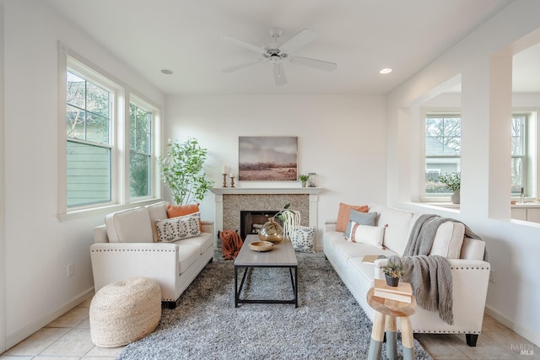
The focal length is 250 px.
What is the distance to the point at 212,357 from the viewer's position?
5.67ft

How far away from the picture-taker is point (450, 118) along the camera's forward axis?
4.33m

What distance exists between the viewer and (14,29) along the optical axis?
193 cm

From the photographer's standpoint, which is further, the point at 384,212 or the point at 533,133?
the point at 533,133

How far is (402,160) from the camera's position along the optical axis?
4.12 m

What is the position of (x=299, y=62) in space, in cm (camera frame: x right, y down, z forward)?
(31, -121, 261)

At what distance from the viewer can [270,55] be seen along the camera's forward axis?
2566mm

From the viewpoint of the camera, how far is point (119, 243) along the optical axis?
2424 millimetres

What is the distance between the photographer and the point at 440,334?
2.00 metres

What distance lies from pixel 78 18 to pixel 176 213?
233cm

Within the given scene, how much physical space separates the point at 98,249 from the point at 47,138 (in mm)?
1087

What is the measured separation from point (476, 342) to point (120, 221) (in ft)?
10.6

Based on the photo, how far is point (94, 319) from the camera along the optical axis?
6.05 feet

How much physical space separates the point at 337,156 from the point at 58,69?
3.94 meters

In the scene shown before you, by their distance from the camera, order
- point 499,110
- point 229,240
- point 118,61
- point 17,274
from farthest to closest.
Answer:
point 229,240 → point 118,61 → point 499,110 → point 17,274

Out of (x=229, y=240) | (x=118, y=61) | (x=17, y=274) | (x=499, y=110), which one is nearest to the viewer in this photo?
(x=17, y=274)

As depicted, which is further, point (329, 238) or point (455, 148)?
point (455, 148)

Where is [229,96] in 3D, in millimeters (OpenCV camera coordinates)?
(-727, -1515, 4574)

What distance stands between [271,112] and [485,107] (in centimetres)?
302

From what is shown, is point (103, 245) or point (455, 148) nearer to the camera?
point (103, 245)

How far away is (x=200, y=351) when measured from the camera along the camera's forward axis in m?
1.78

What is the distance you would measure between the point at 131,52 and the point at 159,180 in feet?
6.80

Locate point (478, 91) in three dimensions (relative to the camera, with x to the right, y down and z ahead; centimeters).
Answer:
(206, -87, 249)
